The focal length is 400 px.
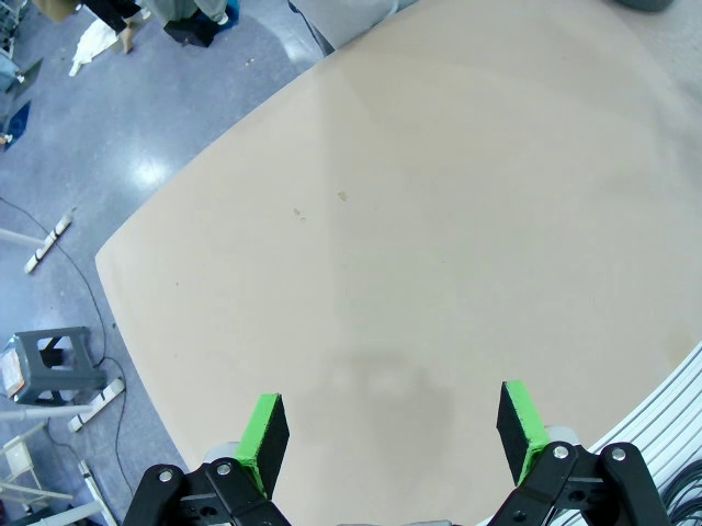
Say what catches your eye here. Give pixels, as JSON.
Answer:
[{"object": "grey stool", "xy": [49, 362]}]

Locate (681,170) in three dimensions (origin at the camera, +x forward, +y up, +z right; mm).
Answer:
(358, 122, 416)

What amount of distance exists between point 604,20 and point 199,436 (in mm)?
806

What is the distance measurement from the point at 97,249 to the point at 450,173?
1798mm

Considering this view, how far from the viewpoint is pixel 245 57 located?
1.599 metres

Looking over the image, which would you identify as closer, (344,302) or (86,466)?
(344,302)

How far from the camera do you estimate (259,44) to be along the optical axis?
62.76 inches

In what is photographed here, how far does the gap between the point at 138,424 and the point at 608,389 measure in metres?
1.724

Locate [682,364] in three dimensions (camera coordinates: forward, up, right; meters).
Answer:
(0.329, -0.111, 0.385)

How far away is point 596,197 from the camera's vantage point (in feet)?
1.259

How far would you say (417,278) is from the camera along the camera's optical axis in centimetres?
41.9

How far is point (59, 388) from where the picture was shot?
50.82 inches

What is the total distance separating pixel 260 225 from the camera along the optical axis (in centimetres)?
47.2

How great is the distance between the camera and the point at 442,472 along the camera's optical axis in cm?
38.0

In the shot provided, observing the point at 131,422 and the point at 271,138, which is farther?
the point at 131,422

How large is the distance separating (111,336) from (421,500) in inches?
64.80

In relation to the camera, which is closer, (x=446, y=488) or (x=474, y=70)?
(x=446, y=488)

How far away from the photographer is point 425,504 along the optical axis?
37.8 cm
